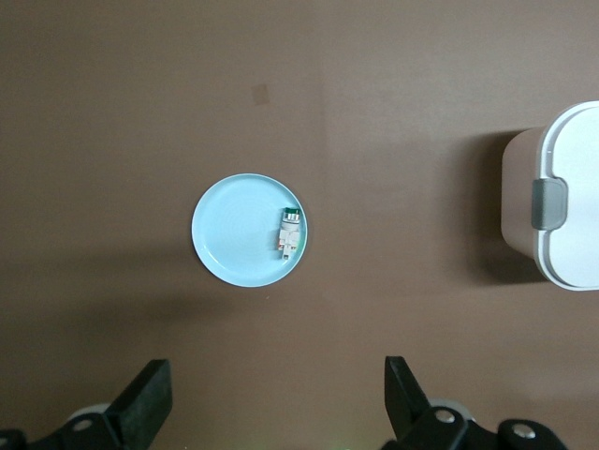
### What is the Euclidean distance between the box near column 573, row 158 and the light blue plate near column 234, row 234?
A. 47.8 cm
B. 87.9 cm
A

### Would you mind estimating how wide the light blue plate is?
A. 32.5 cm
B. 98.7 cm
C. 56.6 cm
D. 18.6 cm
D

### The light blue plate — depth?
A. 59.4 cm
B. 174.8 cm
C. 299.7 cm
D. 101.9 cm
A

